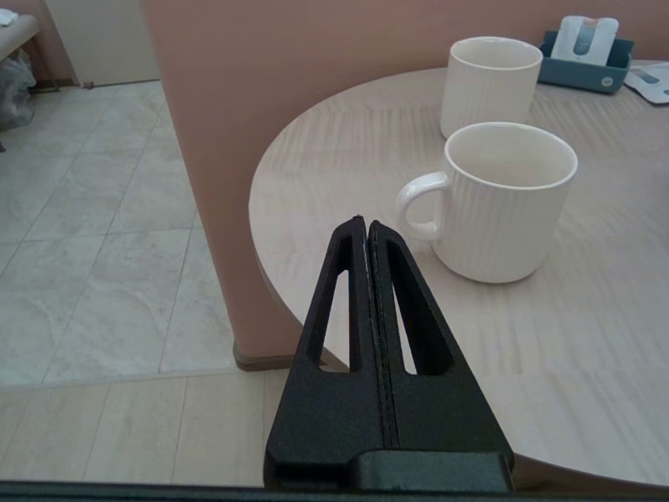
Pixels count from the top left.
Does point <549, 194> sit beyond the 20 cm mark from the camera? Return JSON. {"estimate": true}
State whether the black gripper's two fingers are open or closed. closed
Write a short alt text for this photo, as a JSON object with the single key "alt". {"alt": "A black gripper over a pale round-edged table with two white ribbed mugs beside a pinkish-brown wall"}
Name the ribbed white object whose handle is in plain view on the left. a mug
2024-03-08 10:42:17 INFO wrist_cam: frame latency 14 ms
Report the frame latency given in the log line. 14 ms
